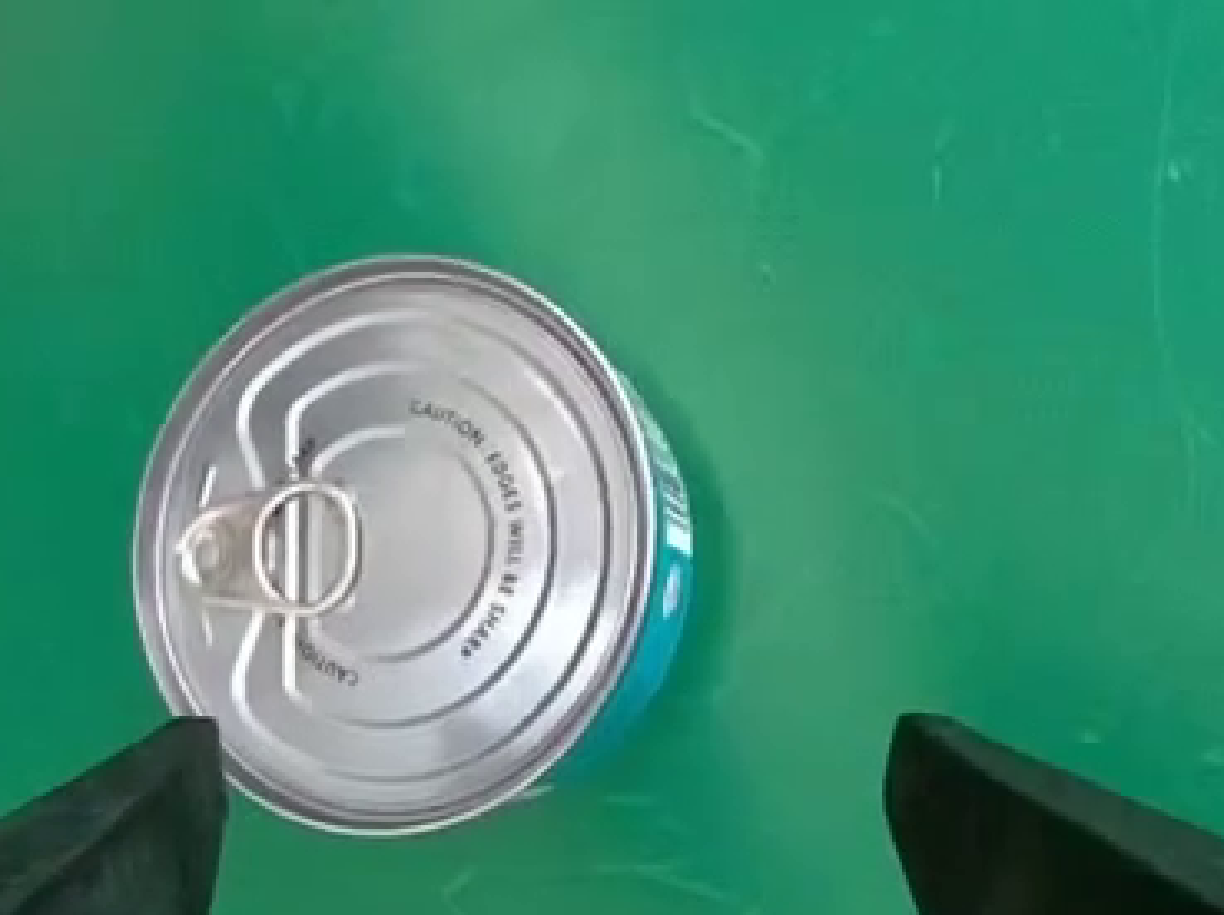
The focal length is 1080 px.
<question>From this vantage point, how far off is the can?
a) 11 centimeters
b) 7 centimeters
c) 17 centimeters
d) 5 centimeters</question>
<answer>c</answer>
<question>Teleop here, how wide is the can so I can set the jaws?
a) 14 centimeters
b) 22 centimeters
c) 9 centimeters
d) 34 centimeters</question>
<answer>c</answer>
